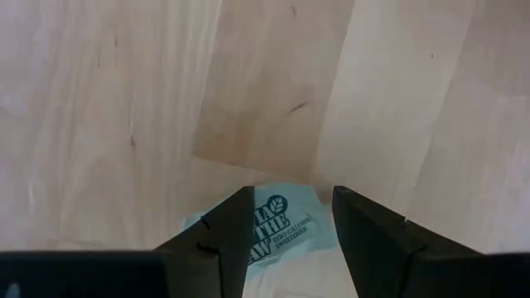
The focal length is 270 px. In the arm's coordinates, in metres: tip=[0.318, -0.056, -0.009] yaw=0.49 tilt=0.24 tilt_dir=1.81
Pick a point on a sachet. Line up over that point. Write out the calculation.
Sachet: at (277, 225)
Spot straight below the gripper: (292, 195)
Offset right in the picture ≈ -0.006 m
Offset up in the picture ≈ -0.011 m
Picture right, in the arm's axes = (cos(yaw), sin(yaw)) = (cos(0.49), sin(0.49)) = (0.882, 0.471)
Picture up, in the arm's axes = (-sin(yaw), cos(yaw)) = (-0.471, 0.882)
Move = offset right * picture right + offset up * picture up = -0.006 * (0.882, 0.471) + (-0.011) * (-0.471, 0.882) = (0.000, -0.013) m
Goal = tip + move = (0.318, -0.056) + (0.000, -0.013) = (0.318, -0.069) m
Distance to move = sqrt(0.000^2 + (-0.013)^2) = 0.013 m
Lined up before moving (within 0.02 m)? 0.013 < 0.02, so yes
